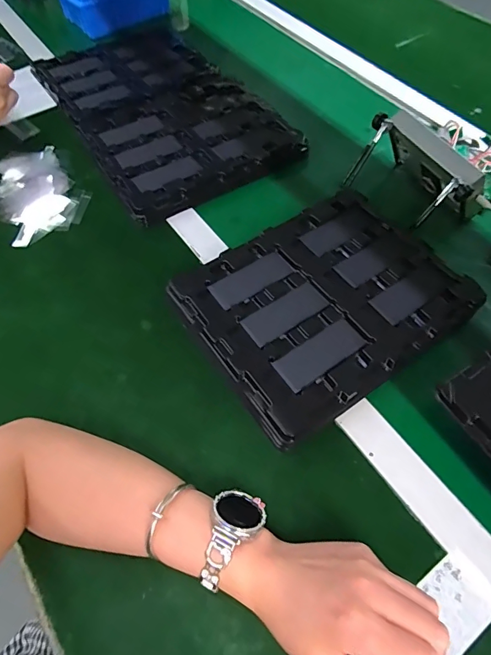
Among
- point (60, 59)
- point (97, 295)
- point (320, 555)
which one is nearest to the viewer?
point (320, 555)

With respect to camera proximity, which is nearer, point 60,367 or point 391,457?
point 391,457

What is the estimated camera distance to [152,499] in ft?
1.090

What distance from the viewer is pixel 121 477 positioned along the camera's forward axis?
33.7 cm

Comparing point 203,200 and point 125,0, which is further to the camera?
point 125,0

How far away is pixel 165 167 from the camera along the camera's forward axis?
576mm

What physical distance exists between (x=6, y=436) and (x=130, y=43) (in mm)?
777

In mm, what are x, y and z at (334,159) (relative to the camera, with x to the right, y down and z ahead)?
(132, -249, 608)

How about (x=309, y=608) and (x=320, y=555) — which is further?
(x=320, y=555)

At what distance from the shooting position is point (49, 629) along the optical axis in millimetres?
321

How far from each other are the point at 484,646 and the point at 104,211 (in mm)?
603

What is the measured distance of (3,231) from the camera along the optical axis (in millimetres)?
544

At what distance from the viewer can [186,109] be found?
2.094 ft

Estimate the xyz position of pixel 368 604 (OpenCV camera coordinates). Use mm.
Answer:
(76, 172, 254)

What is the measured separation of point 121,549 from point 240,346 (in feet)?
0.655

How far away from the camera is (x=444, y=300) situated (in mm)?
431

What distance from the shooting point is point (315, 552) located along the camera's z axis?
306mm

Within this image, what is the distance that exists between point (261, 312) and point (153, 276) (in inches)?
5.94

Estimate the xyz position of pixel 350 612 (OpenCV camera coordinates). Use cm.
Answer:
(6.5, 17.6, 25.3)

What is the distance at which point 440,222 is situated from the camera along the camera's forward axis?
0.557 m

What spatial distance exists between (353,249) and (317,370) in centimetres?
16.6

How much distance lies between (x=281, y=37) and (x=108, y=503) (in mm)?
868

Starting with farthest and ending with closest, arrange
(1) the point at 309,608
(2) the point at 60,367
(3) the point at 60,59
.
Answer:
(3) the point at 60,59, (2) the point at 60,367, (1) the point at 309,608
